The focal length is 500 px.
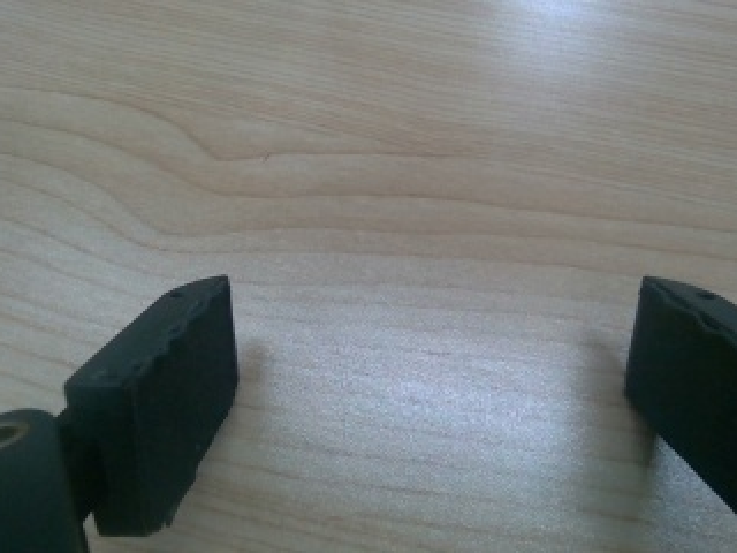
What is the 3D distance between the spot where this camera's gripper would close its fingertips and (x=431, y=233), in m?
0.02

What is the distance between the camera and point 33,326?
0.367 feet

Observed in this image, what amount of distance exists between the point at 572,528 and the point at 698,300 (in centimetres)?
4.7

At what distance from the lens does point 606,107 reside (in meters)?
0.14

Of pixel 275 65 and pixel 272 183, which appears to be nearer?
pixel 272 183

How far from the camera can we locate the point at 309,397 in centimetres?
10.3

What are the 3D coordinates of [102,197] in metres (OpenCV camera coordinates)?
(-0.067, -0.020, 0.128)

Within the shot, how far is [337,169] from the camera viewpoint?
0.13 metres

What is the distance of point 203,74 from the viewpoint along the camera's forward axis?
14.8 cm

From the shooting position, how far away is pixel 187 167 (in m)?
0.13

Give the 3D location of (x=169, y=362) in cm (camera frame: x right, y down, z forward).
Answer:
(-2.7, 1.2, 6.9)

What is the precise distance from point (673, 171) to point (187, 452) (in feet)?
0.42

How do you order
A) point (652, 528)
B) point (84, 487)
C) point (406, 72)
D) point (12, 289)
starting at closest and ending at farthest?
point (84, 487), point (652, 528), point (12, 289), point (406, 72)

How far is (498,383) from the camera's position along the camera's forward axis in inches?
4.03

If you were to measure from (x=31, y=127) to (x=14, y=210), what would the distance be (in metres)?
0.03

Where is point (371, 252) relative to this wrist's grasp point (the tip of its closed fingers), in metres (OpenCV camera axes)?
(-0.012, -0.012, 0.006)

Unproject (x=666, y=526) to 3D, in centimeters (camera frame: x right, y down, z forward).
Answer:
(5.5, 4.6, 8.9)

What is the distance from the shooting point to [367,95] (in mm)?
141

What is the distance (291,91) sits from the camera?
14.3 cm

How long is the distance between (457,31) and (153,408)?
13.9cm

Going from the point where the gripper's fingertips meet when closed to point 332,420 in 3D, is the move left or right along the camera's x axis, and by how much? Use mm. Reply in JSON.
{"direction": "left", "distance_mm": 20}

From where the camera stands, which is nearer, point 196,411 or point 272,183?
point 196,411

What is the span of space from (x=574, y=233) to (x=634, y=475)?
0.179 feet

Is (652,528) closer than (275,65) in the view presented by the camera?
Yes

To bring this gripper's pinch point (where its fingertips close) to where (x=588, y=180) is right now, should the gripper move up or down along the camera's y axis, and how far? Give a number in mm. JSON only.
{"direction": "up", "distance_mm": 31}

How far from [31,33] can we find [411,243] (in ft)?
0.46

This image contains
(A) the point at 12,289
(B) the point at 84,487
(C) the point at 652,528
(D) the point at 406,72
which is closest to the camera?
(B) the point at 84,487
